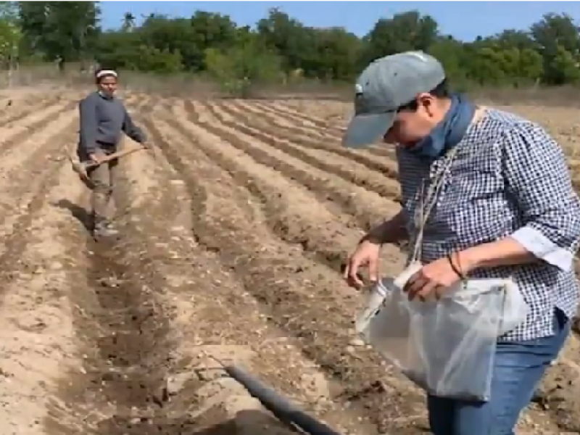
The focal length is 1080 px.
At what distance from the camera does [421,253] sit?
10.3 feet

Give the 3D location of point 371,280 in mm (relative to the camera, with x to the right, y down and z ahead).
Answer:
(256, 199, 3395)

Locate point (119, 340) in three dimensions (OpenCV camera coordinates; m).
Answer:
(-1.16, 0.84, 7.38)

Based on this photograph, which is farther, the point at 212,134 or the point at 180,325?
the point at 212,134

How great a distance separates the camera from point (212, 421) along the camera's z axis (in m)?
5.52

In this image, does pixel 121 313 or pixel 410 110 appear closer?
pixel 410 110

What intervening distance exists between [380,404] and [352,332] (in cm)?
131

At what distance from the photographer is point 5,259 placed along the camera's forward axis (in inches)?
372

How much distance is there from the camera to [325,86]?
62.2 m

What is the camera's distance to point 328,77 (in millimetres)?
79438

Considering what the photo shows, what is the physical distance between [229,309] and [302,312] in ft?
1.85

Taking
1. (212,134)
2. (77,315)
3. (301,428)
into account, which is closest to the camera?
(301,428)

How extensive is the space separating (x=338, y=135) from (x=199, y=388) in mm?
19379

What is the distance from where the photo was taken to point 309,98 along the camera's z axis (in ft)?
183

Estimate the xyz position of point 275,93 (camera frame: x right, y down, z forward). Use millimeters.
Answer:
(-781, -6829, 59750)

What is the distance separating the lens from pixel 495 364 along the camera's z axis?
294cm

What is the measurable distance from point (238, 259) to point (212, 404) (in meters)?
3.99

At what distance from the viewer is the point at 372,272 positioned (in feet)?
11.2

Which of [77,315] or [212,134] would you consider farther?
[212,134]

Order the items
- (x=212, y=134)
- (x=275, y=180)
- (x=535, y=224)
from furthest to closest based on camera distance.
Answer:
1. (x=212, y=134)
2. (x=275, y=180)
3. (x=535, y=224)

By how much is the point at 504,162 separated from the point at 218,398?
127 inches

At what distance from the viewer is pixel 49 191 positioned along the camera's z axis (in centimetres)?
1365

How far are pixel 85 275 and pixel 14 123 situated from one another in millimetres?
16617
